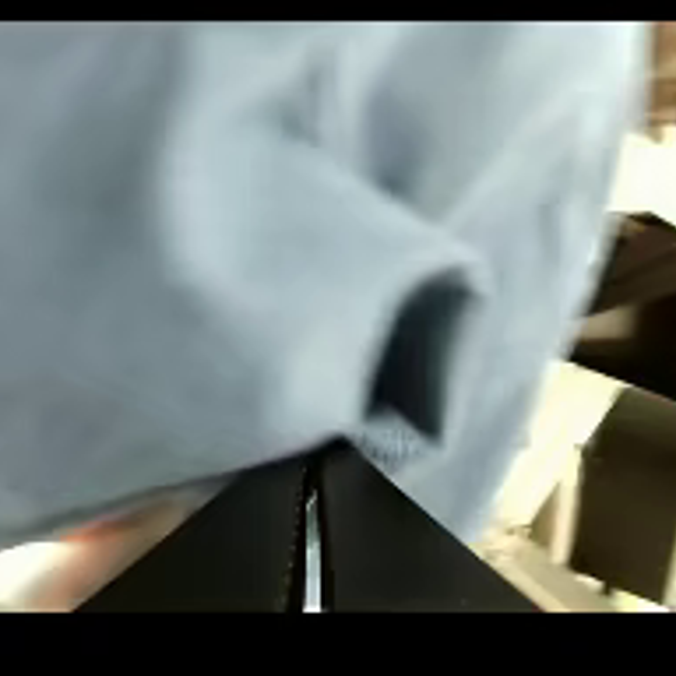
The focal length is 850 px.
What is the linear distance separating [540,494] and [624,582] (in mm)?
135

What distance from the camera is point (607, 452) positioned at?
1.846ft

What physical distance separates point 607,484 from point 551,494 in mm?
43

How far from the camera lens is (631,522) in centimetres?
56.5

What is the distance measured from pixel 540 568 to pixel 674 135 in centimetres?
37.6

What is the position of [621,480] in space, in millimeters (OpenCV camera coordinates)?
(185, 93, 560)

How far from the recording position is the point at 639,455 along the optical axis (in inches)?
21.84

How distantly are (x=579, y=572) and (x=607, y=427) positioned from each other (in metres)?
0.115

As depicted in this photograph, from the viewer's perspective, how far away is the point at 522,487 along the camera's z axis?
0.504 meters

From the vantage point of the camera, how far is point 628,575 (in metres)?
0.586

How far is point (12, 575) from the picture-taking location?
0.719ft

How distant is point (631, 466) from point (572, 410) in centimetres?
5.2

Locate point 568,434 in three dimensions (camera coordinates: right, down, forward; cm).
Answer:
(14.7, 6.2, 54.4)

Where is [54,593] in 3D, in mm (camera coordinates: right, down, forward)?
(-78, 71, 232)

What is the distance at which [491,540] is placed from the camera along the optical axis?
1.492 feet

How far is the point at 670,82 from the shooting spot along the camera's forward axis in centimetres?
60.3

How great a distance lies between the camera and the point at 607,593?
24.26 inches
